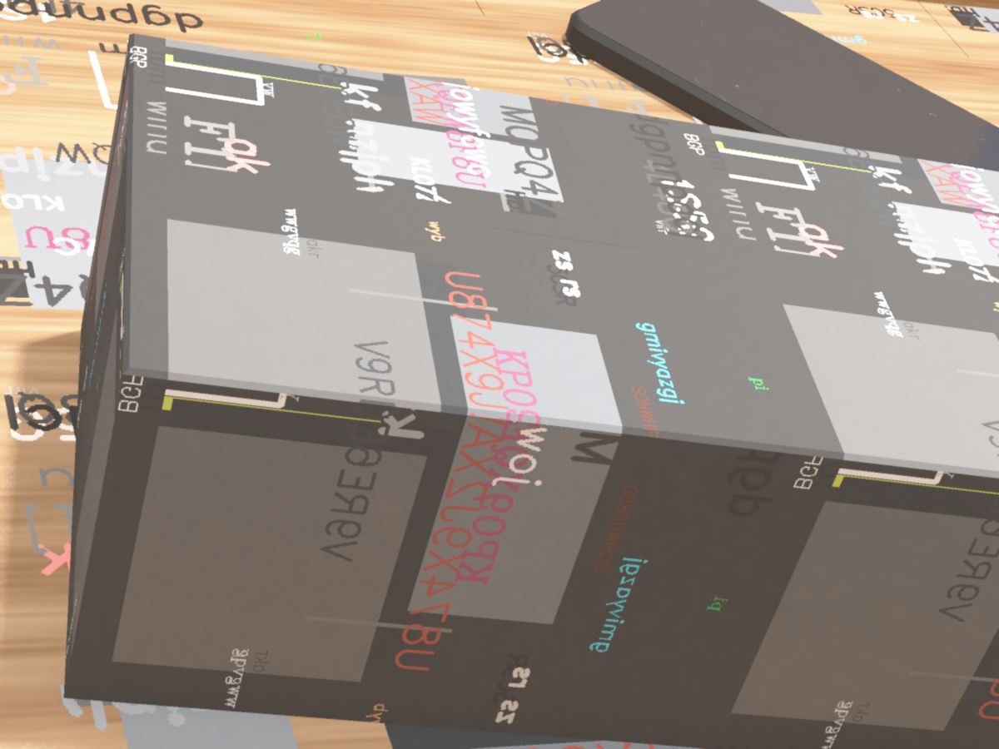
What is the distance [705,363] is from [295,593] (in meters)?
0.075

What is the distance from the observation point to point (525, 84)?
54.4 cm

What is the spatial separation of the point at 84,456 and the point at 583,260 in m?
0.091

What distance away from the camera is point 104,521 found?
1.015 ft

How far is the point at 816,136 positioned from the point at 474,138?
193 millimetres

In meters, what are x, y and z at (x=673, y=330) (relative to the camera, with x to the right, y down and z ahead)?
(0.028, -0.007, 0.338)

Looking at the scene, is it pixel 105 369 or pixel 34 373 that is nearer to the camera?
pixel 105 369

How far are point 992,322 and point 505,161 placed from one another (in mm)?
91

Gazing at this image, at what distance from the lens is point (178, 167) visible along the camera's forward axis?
0.339 m

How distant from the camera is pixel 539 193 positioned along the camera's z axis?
36.2 centimetres

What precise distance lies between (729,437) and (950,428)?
42 millimetres

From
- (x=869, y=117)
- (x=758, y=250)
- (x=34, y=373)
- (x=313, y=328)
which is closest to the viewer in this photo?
(x=313, y=328)

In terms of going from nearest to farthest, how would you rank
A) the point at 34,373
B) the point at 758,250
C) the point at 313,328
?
1. the point at 313,328
2. the point at 758,250
3. the point at 34,373

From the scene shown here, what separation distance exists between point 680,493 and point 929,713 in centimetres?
7.3

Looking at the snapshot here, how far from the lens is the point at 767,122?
21.36 inches

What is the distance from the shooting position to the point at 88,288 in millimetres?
400

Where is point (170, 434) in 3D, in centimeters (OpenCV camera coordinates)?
(-4.8, 0.9, 30.1)

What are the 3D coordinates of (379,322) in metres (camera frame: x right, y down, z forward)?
(-0.019, -0.008, 0.318)

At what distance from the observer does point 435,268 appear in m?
0.335

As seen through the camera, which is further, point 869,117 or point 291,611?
point 869,117

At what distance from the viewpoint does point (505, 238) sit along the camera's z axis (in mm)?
348

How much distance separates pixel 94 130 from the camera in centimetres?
47.2

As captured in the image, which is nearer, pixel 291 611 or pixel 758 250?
pixel 291 611
